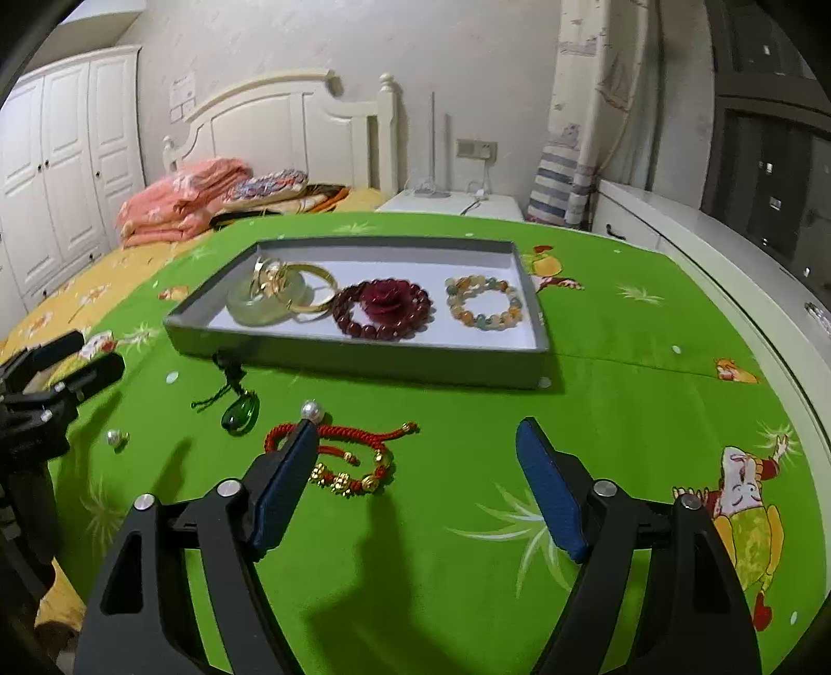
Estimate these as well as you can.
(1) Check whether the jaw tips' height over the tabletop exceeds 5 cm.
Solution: No
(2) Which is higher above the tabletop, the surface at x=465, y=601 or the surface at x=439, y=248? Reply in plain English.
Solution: The one that's higher is the surface at x=439, y=248.
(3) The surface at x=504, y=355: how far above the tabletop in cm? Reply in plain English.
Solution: The surface at x=504, y=355 is 3.0 cm above the tabletop.
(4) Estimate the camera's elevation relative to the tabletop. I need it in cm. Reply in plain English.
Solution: The lens's height over the tabletop is 14.6 cm.
